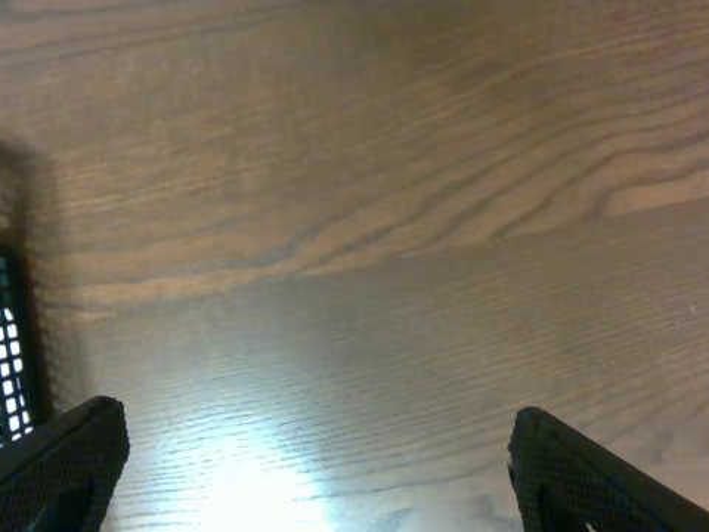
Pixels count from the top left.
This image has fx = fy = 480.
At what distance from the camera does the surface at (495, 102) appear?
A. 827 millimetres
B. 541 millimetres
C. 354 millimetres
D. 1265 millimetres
C
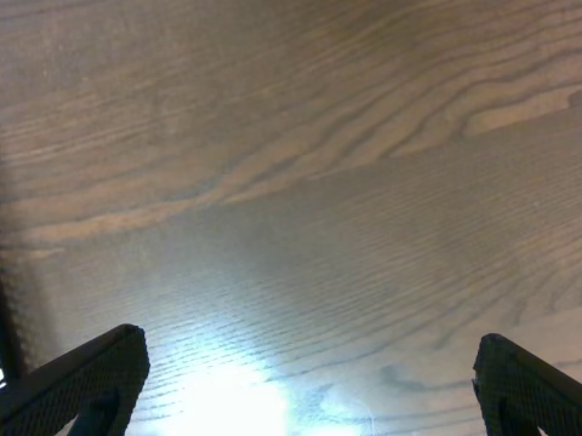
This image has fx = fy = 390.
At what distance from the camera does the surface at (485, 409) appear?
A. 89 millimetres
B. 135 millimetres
A
